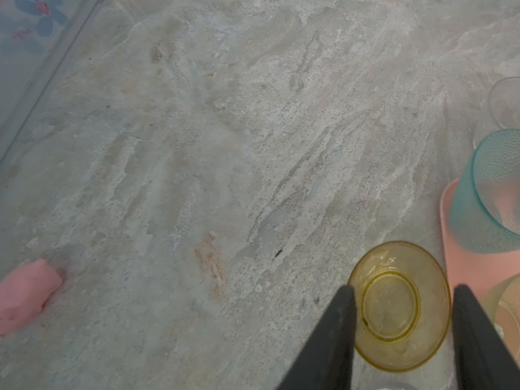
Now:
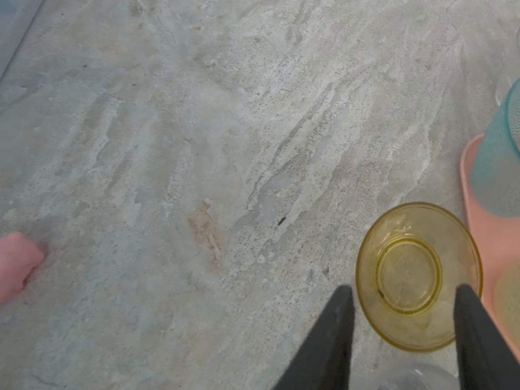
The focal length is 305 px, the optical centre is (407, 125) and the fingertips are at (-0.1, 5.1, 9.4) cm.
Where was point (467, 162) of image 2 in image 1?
[445, 203]
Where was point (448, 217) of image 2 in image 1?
[424, 254]
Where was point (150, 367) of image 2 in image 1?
[153, 387]
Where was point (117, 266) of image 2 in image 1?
[128, 292]
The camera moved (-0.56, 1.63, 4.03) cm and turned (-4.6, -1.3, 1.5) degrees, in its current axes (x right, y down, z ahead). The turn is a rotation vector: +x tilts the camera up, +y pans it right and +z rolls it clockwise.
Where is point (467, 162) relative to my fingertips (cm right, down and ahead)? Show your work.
Match in image 1: (445, 203)
Lens distortion: small, but non-square pixels can throw off triangulation
Estimated depth ≈ 28.0 cm
Right of the camera ≈ 5.5 cm
Down from the camera ≈ 3.2 cm
From the fingertips = (right, down, depth) − fingertips = (5.5, 3.2, 28.0) − (-0.1, 5.1, 9.4) = (5.6, -1.9, 18.6) cm
Would the fingertips close on that exact spot? no
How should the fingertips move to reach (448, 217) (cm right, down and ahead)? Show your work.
Match in image 1: (424, 254)
Lens distortion: small
Corrected for the turn = (424, 254) rotated by (4.6, 1.3, -1.5) degrees = (433, 226)
Parallax in x = 433 − 448 = -15 px
Pixels from centre = 433 − 407 = 26 px
Depth = (focal length × move right − pixels from centre × move ahead) ÷ parallax = (305 × (-0.56) − 26 × 4.03) ÷ (-15) = (-170.8 − 104.78) ÷ (-15) = -275.58 ÷ (-15) = 18.4 cm
Right of the camera ≈ 2.5 cm
Down from the camera ≈ 5.2 cm
From the fingertips = (right, down, depth) − fingertips = (2.5, 5.2, 18.4) − (-0.1, 5.1, 9.4) = (2.6, 0.1, 9.0) cm
Would the fingertips close on that exact spot? no
